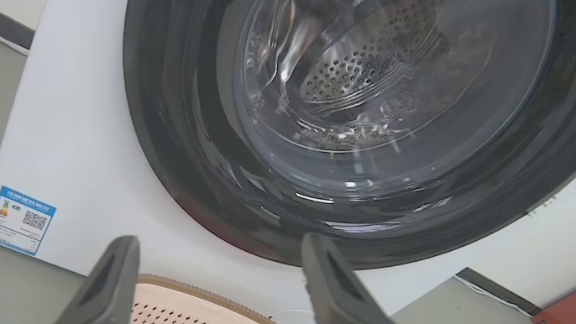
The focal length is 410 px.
Input: what is distance of the surface at (420, 213) to the camera
Give it in mm.
Output: 539 millimeters
Input: Which one is deeper in the image, the surface at (353, 157) or the surface at (158, 51)?
Output: The surface at (353, 157)
Input: How far away from the viewer does the surface at (554, 90) sit, in mm?
Output: 458 millimeters
